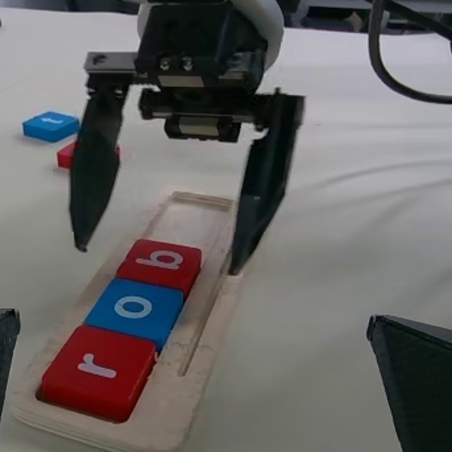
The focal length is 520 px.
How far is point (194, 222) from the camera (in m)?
0.29
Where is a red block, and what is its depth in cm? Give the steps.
Position in the image: (98, 374)
Edge pixels: (54, 359), (144, 385)
Size in the image = sqrt((144 - 54)**2 + (385 - 359)**2) = 94 px
Physical size ~ 3.5 cm
Distance from the camera = focal length * physical size / size in the image = 520 * 3.5 / 94 = 19.4 cm
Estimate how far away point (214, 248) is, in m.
0.27
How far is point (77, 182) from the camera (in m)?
0.23
